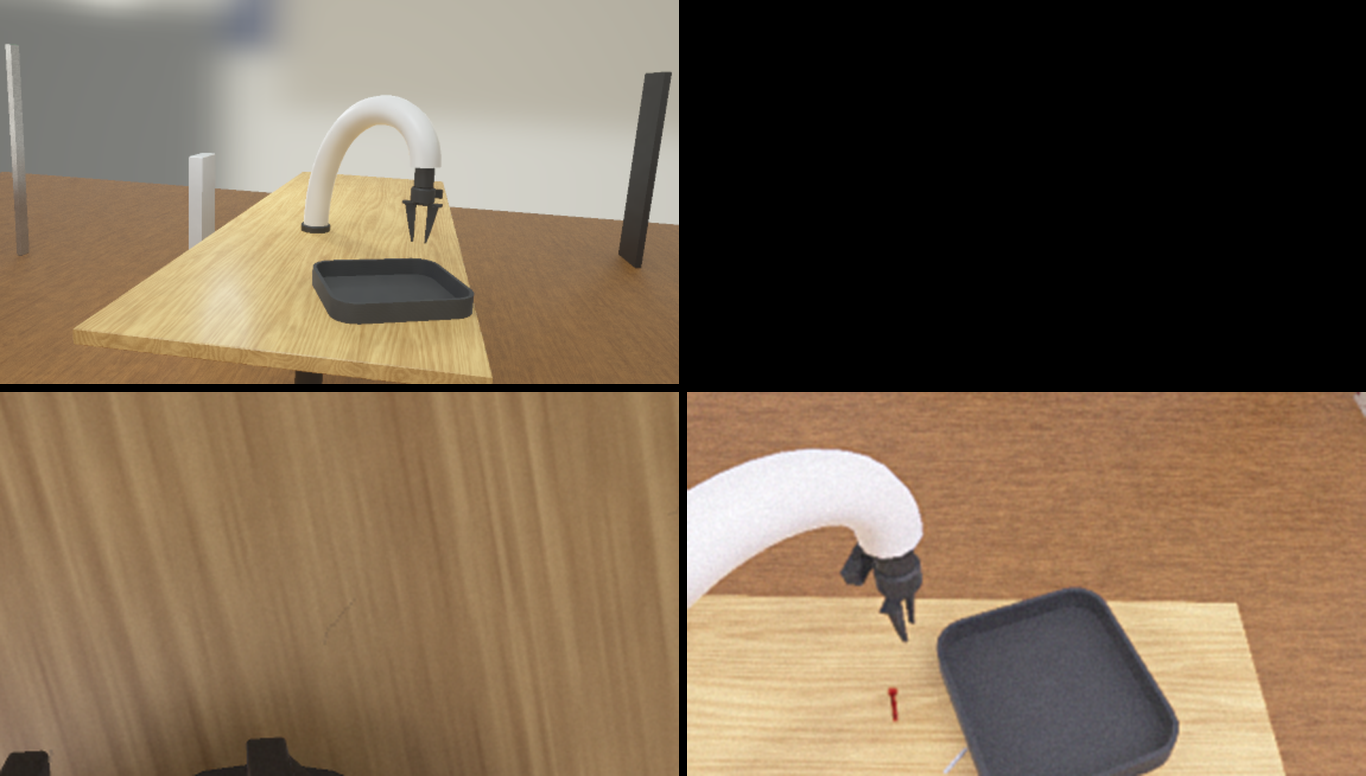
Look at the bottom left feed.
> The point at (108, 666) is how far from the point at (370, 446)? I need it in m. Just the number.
0.076
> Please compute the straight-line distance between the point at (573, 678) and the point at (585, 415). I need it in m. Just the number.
0.060
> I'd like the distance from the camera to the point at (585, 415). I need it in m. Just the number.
0.178
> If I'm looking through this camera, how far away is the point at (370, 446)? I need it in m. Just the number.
0.172
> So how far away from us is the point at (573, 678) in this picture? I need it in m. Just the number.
0.192
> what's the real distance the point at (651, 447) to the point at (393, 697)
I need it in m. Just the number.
0.078
